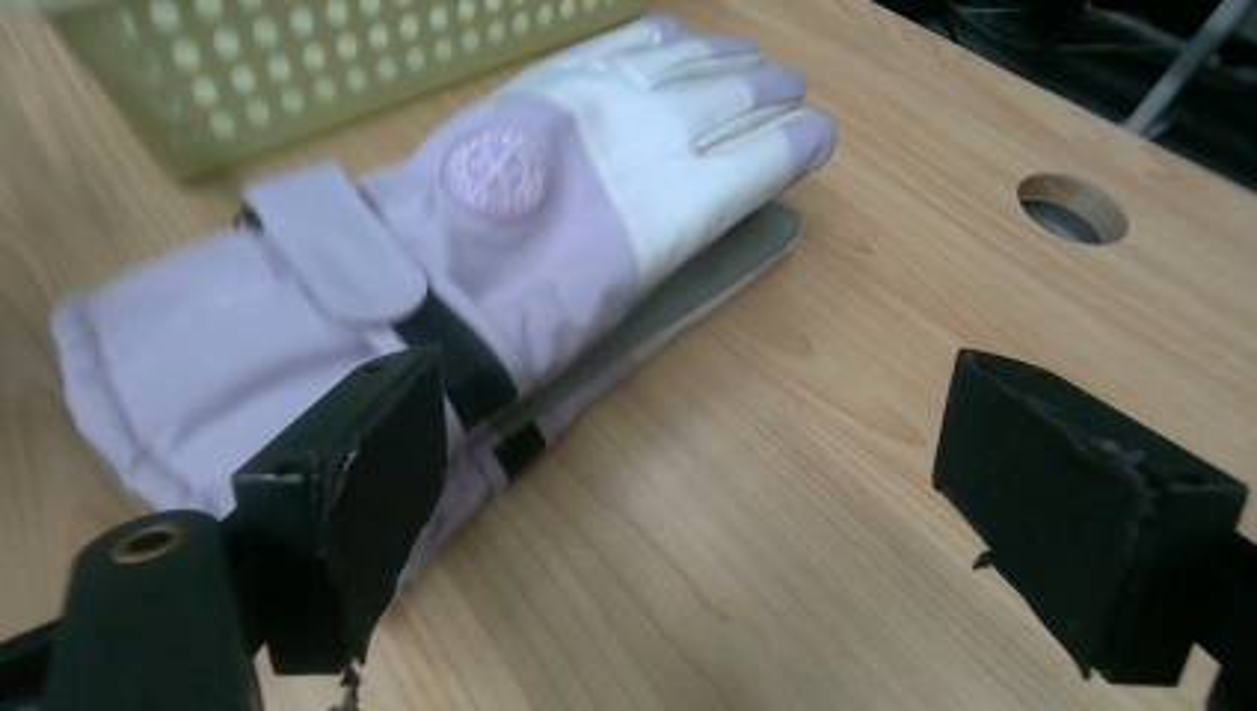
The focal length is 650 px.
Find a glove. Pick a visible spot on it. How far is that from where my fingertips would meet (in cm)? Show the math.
Where the fingertips would meet: at (678, 392), depth ~ 11.2 cm
Glove: at (490, 250), depth ~ 17.3 cm
Ahead = object depth - fingertip depth = 17.3 - 11.2 = 6.1 cm
Right of the fingertips ~ -4.5 cm
Down from the fingertips ~ -3.5 cm
Total distance = sqrt(ahead**2 + right**2 + down**2) = sqrt(6.1**2 + (-4.5)**2 + (-3.5)**2) = 8.3 cm
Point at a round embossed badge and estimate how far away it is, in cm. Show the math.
Location: (496, 167)
Edges: (443, 171), (544, 171)
Size in pixels = 544 - 443 = 101 px
True size ~ 2.8 cm
Depth = focal length * true size / size in pixels = 650 * 2.8 / 101 = 18.0 cm
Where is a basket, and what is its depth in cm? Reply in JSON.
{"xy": [229, 75], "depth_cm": 25.6}
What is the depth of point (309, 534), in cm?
6.3
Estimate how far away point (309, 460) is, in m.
0.064
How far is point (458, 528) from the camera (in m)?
0.194
